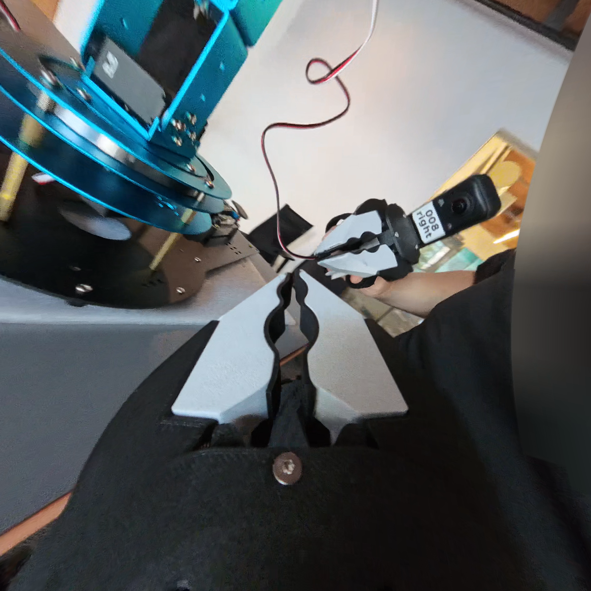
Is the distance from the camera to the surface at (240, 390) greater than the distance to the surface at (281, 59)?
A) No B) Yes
A
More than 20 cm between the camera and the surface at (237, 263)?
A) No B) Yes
B
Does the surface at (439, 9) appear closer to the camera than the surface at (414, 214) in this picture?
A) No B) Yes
A
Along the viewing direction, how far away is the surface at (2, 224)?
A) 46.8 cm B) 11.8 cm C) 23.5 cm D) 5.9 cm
B
